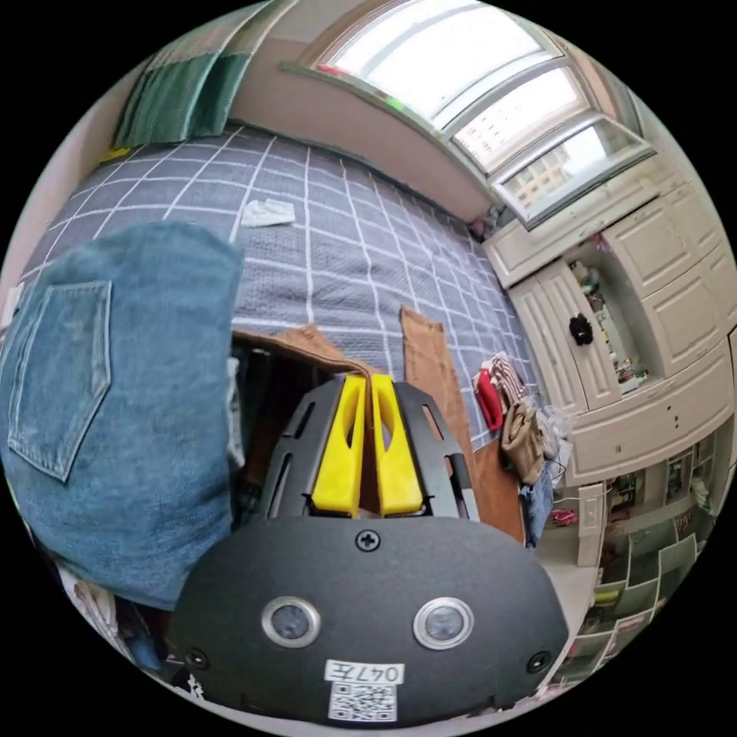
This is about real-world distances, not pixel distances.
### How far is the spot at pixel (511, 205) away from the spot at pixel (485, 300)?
The actual distance between the spot at pixel (511, 205) and the spot at pixel (485, 300) is close to 1.41 metres.

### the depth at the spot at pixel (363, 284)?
Relative to the camera, the spot at pixel (363, 284) sits at a depth of 0.91 metres.

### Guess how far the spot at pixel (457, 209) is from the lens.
Looking through the camera, the spot at pixel (457, 209) is about 2.16 metres away.

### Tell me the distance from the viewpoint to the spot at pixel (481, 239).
The camera sees the spot at pixel (481, 239) at a depth of 2.40 metres.

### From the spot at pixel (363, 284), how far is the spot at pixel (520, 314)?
Going straight from the spot at pixel (363, 284) to the spot at pixel (520, 314) covers 2.23 metres.

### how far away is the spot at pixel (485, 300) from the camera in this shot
Measured from the camera, the spot at pixel (485, 300) is 1.87 metres away.

